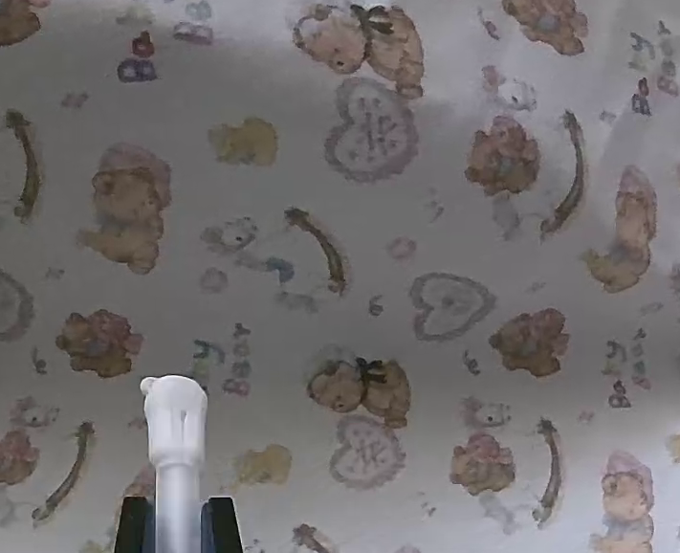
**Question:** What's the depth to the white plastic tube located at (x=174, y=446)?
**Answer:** 13.3 centimeters from the camera.

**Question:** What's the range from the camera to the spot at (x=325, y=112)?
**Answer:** Depth: 15.5 centimeters.

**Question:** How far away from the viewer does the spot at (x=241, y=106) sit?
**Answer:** 15.1 centimeters, roughly.

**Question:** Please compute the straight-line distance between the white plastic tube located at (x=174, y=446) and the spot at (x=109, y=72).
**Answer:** They're about 9.9 centimeters apart.

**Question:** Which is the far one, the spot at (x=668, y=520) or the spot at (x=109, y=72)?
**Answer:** The spot at (x=668, y=520), by depth.

